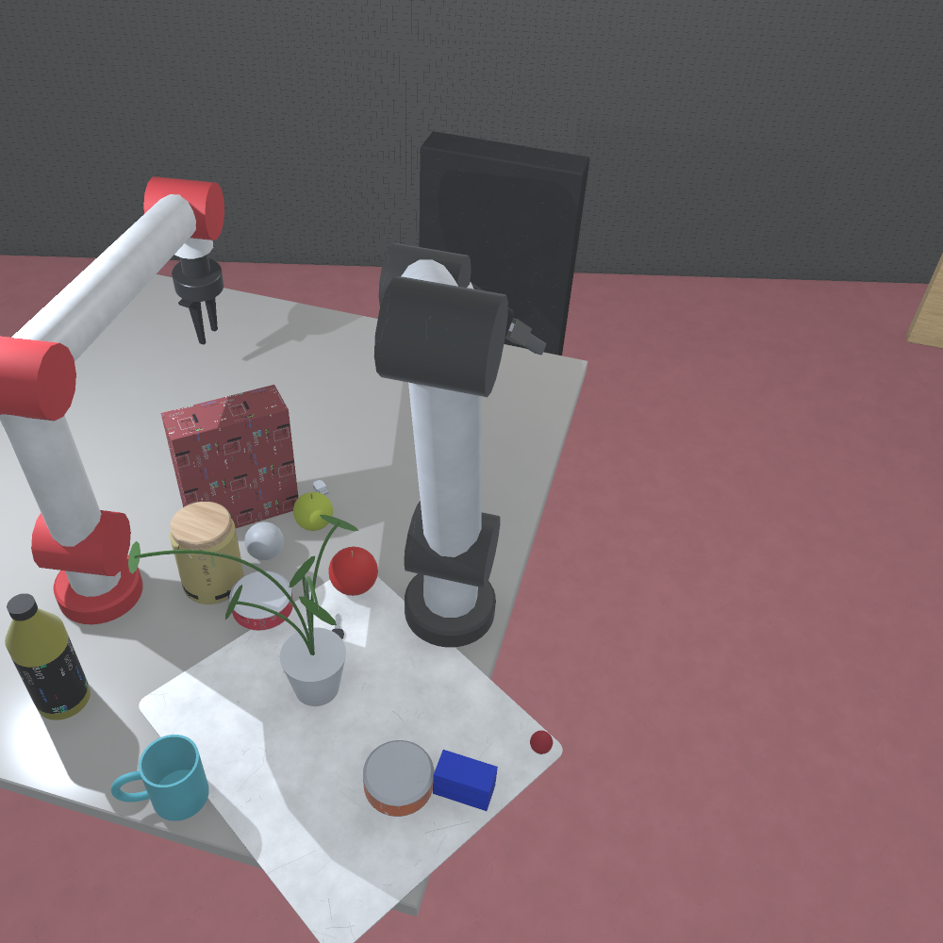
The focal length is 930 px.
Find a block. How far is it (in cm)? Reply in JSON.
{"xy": [464, 780], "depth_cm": 108.9}
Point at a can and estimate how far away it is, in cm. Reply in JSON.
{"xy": [398, 778], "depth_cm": 109.9}
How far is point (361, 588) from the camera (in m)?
1.31
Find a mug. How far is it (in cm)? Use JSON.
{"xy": [168, 769], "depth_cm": 111.6}
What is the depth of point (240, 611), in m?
1.27
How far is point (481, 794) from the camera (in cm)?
108.8
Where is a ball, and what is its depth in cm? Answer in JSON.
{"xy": [541, 742], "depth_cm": 115.2}
